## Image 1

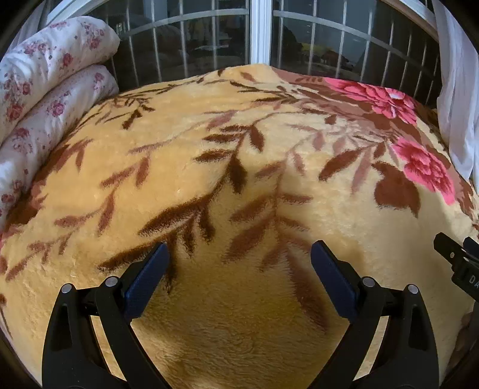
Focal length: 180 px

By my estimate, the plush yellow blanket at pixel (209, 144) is 7.9 in from the camera.
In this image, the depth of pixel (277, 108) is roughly 11.1 in.
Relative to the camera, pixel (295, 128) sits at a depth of 9.3 in.
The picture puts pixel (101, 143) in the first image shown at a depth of 8.2 in.
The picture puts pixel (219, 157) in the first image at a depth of 7.4 in.
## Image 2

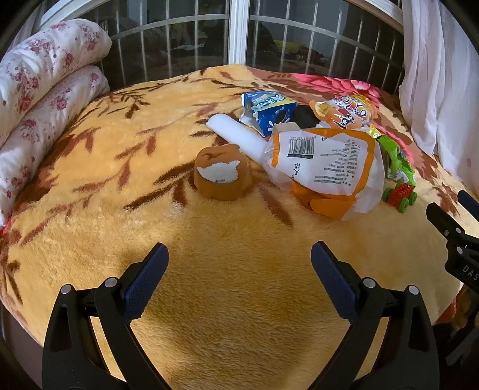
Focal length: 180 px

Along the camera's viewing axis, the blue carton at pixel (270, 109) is 9.2 in out.
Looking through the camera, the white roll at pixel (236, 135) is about 9.1 in away.
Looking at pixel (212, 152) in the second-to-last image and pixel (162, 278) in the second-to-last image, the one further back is pixel (212, 152) in the second-to-last image.
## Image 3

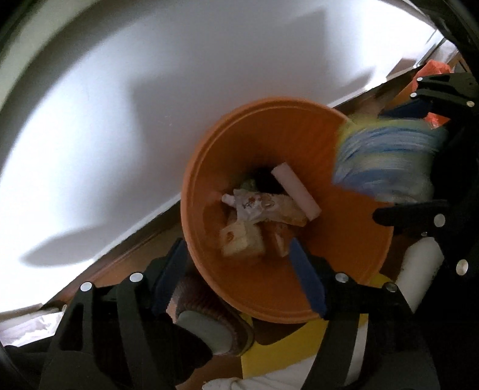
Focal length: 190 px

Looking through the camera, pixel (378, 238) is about 6.7 in away.
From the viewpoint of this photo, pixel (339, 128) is 7.4 in away.
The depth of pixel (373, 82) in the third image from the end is 18.8 in.
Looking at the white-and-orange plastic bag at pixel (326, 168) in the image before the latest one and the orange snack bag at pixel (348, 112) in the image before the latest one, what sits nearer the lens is the white-and-orange plastic bag.
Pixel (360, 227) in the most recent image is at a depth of 8.2 in.
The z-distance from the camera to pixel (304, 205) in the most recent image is 12.3 in.
